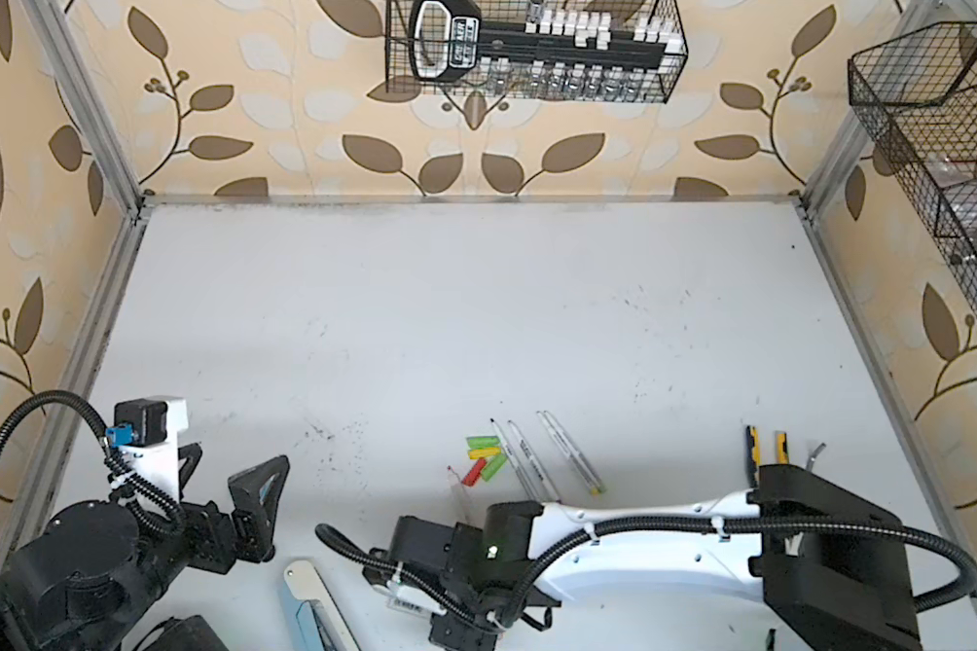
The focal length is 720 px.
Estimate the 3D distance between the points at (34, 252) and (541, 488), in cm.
76.4
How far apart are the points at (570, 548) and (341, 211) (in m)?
0.813
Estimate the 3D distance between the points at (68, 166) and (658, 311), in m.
0.931
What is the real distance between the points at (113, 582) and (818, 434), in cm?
87.2
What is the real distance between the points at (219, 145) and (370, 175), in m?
0.257
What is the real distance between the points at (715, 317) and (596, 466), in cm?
33.6
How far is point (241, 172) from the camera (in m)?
1.244
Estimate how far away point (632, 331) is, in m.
1.080
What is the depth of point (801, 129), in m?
1.162
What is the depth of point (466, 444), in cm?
94.2
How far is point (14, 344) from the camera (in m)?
0.955
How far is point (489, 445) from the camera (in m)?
0.941
